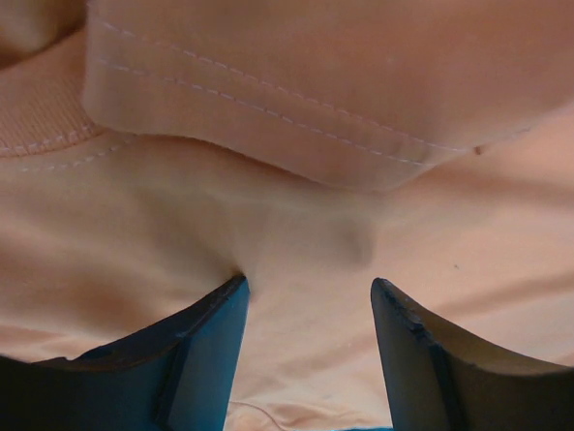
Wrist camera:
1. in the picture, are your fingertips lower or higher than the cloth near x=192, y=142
lower
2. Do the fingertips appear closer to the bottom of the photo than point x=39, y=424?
no
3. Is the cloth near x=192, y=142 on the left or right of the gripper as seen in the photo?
left
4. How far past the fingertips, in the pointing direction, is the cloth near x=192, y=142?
approximately 0.8 cm
